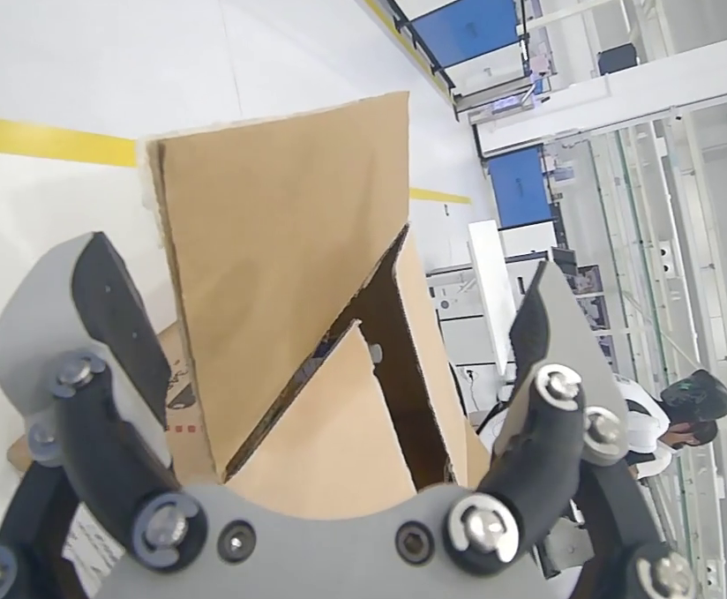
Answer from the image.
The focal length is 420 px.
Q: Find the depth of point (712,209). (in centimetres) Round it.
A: around 556 centimetres
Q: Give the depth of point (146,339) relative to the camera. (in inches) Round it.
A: around 4 inches
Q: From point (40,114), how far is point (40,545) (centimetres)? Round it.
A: around 106 centimetres
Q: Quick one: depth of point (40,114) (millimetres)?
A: around 793 millimetres
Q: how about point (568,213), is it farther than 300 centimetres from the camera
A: yep
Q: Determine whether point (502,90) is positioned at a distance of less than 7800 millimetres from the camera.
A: yep
